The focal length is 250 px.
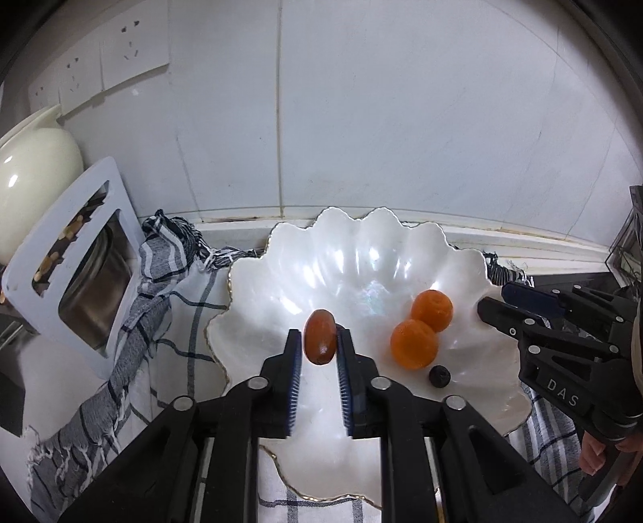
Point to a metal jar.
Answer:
(100,295)

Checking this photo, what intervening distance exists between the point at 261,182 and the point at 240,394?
0.239 meters

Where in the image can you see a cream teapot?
[32,177]

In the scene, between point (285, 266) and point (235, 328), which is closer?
point (235, 328)

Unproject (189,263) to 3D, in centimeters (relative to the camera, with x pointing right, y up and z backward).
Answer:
(-15.4, 1.1, -26.6)

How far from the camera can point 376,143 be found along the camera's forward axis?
0.230 metres

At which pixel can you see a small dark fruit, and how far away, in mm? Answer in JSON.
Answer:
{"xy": [439, 375], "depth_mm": 196}

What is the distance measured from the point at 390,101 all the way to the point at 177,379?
1.112 ft

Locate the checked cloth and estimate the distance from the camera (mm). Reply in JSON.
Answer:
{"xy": [161, 322], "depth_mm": 219}

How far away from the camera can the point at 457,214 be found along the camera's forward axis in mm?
302

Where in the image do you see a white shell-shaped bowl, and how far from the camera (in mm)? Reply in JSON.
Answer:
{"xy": [362, 249], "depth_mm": 278}

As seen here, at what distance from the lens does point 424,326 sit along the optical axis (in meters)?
0.205

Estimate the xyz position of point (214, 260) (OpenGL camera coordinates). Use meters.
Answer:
(-0.123, 0.015, -0.274)

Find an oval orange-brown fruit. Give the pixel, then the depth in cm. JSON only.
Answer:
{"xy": [320, 336], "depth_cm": 11.5}

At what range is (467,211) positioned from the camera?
0.298 meters

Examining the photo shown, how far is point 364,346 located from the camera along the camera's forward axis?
0.749 feet

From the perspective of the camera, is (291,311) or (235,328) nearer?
(235,328)

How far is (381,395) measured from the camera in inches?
2.75

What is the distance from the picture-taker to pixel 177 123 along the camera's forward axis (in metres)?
0.190

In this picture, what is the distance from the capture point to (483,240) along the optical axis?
12.58 inches

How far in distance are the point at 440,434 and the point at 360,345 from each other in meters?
0.173

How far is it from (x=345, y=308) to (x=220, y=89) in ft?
0.844

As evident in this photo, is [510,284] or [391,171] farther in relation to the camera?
[391,171]
